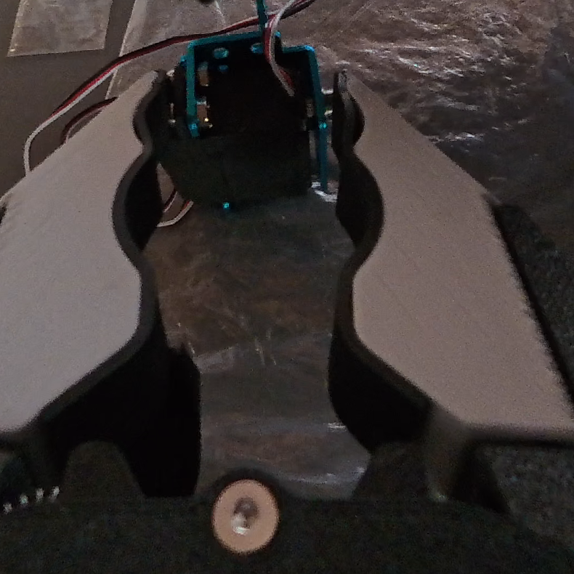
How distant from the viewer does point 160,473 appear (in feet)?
0.55

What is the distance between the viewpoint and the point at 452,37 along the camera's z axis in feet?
0.64

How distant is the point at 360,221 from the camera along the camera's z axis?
4.20 inches

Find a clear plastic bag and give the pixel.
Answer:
[463,89]

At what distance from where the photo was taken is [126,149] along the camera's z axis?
0.10 meters
